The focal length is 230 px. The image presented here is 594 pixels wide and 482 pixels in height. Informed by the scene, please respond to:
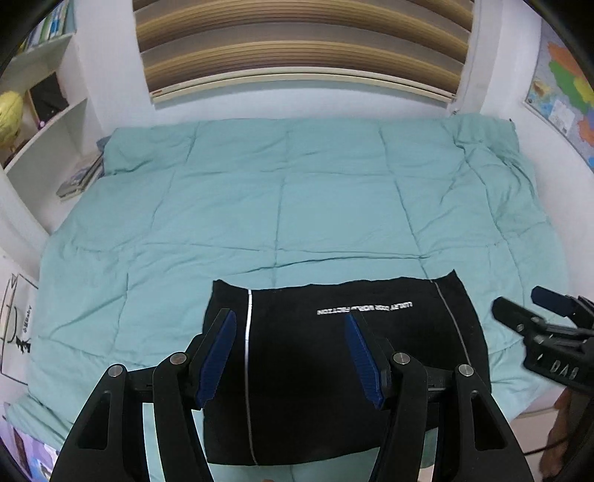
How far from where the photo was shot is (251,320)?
334 millimetres

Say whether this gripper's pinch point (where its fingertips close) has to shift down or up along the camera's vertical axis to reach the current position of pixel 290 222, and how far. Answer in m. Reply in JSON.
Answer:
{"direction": "up", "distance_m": 0.103}

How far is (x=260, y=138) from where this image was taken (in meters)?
0.715

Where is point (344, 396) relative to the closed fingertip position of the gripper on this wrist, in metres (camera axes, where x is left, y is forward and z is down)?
(-0.069, 0.130, 0.164)

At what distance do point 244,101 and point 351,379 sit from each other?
0.918 m

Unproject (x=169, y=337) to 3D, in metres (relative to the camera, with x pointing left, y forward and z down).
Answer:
(0.239, 0.366, 0.166)

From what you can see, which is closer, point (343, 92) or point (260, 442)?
point (260, 442)

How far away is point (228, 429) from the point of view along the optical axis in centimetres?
23.1

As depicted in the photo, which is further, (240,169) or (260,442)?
(240,169)

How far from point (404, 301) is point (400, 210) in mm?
322

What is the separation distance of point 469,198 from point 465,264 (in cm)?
24.7

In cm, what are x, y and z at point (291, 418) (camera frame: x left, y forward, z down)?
(0.4, 24.3, 22.3)

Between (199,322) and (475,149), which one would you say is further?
(475,149)

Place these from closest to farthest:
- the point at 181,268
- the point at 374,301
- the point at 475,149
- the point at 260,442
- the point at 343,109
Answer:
1. the point at 260,442
2. the point at 374,301
3. the point at 181,268
4. the point at 475,149
5. the point at 343,109

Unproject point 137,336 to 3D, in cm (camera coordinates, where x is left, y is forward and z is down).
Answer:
(32.2, 36.2, 17.6)

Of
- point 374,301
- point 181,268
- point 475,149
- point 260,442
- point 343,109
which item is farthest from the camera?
point 343,109

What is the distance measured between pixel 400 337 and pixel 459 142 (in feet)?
2.674

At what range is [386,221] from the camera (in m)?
0.561

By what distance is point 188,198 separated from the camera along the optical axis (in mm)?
568

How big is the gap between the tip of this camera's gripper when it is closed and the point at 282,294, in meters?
0.242

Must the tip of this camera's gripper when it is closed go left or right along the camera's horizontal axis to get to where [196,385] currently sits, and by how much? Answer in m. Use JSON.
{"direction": "left", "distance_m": 0.033}

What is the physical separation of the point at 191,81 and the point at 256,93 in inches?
10.07

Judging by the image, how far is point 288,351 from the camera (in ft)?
0.984

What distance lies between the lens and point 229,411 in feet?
0.806

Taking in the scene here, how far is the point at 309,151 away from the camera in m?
0.696

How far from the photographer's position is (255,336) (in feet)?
1.035

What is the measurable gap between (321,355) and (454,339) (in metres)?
0.257
